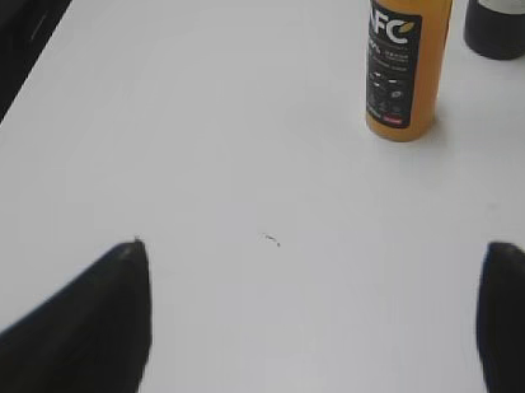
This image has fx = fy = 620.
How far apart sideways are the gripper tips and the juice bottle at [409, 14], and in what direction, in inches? 2.5 in to the right
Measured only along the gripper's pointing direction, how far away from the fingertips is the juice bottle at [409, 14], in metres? 0.281 m
